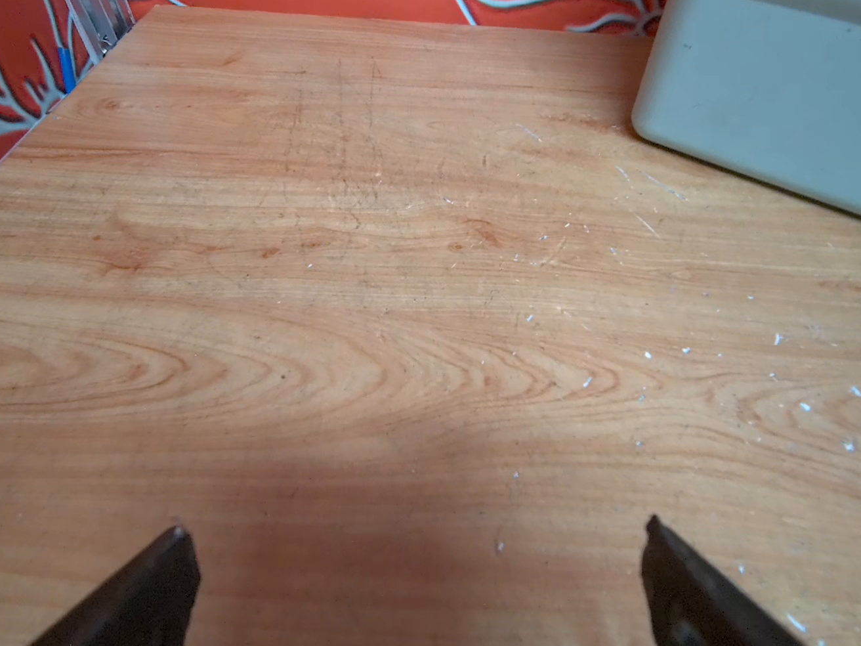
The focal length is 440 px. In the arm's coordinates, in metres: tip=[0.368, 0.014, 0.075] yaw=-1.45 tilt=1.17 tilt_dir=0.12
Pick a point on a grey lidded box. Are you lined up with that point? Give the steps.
Grey lidded box: at (839, 86)
Spot straight below the gripper: (409, 596)
Error right in the image ≈ 0.214 m
Error up in the image ≈ 0.197 m
Image right, in the arm's axes = (cos(yaw), sin(yaw)) = (cos(-1.45), sin(-1.45)) = (0.121, -0.993)
Image up, in the arm's axes = (-sin(yaw), cos(yaw)) = (0.993, 0.121)
Move = error right × image right + error up × image up = 0.214 × (0.121, -0.993) + 0.197 × (0.993, 0.121) = (0.222, -0.189) m
Target = tip + move = (0.368, 0.014) + (0.222, -0.189) = (0.590, -0.175) m
Distance to move = √(0.222² + (-0.189)²) = 0.292 m
Lined up (within 0.02 m)? 0.292 ≥ 0.02, so no
